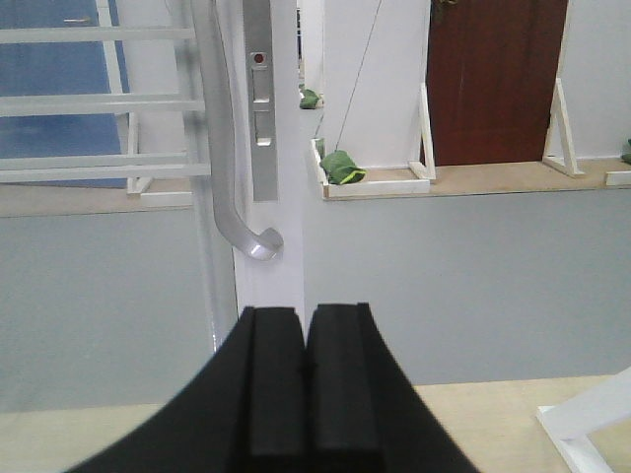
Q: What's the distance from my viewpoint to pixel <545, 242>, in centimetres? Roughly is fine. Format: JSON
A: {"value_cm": 217}
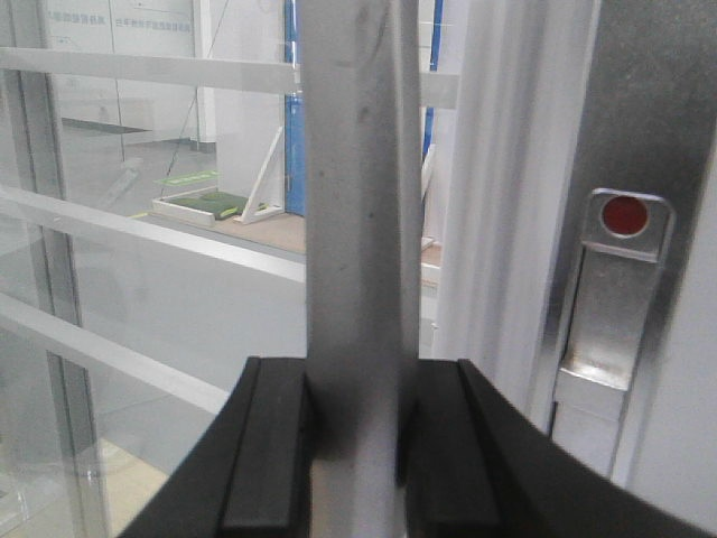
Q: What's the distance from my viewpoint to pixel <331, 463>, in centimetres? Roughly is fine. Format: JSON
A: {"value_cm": 10}
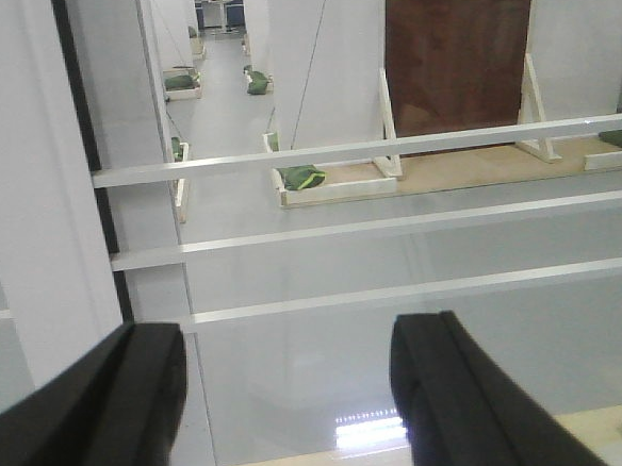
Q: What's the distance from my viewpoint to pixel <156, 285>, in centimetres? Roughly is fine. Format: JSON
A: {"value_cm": 40}
